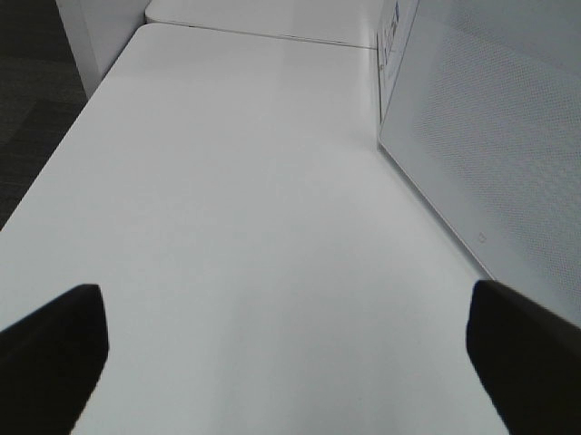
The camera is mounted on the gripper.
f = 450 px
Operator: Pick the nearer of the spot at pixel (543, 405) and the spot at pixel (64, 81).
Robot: The spot at pixel (543, 405).
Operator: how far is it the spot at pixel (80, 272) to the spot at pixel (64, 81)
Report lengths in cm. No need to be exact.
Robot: 156 cm.
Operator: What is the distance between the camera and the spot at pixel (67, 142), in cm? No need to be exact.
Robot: 51 cm.
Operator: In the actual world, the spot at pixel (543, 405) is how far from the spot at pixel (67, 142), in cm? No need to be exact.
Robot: 53 cm.
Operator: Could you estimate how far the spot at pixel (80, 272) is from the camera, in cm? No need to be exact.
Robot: 40 cm.
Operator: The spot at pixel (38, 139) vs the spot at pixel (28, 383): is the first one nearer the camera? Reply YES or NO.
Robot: NO.
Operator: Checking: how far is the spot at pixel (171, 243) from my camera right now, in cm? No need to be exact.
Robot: 43 cm.
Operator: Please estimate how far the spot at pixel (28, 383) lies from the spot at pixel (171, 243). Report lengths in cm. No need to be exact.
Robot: 35 cm.
